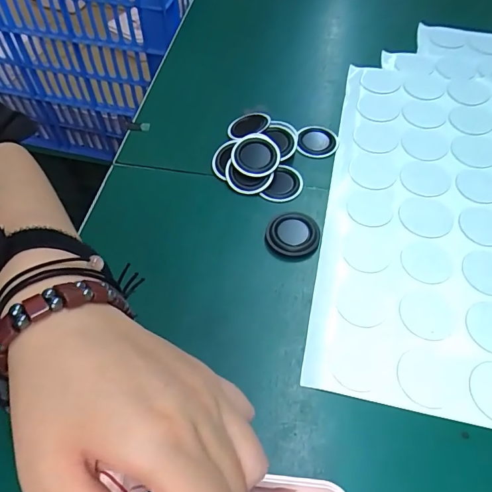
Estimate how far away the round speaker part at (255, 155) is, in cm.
33.2
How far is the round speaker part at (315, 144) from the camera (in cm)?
35.5
